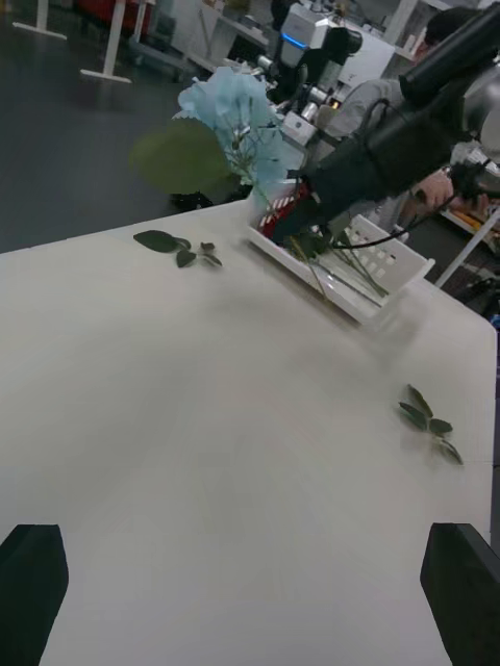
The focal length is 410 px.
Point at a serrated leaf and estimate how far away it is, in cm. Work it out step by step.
Position in the image: (416, 417)
Edges: (401, 403), (426, 426)
Size in the image = √((426 - 401)² + (426 - 403)²) = 34 px
Real size ≈ 5.2 cm
Depth = focal length × real size / size in the image = 410 × 5.2 / 34 = 62.7 cm
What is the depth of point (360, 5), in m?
4.072
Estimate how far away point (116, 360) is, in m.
0.487
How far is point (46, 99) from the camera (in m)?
3.037
